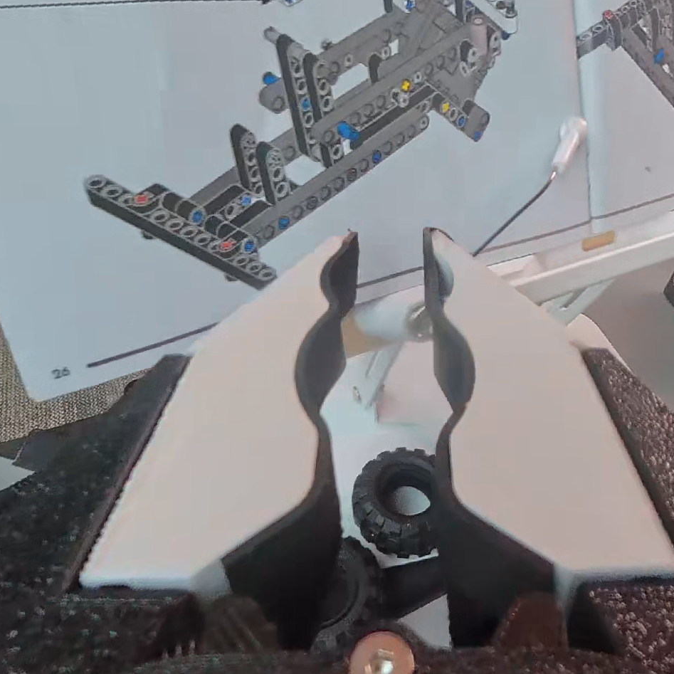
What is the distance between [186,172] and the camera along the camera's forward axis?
0.154m

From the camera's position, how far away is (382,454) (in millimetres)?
308

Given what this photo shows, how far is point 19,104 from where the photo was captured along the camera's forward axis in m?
0.138

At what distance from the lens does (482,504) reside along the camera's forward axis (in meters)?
0.071

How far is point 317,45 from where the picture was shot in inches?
6.24

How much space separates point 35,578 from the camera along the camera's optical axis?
2.72 inches

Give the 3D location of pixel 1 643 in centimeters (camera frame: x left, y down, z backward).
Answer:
(3.2, 3.0, -6.4)

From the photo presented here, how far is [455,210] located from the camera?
18.5cm

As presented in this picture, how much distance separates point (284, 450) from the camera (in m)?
0.081

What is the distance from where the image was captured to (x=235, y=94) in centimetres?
15.4
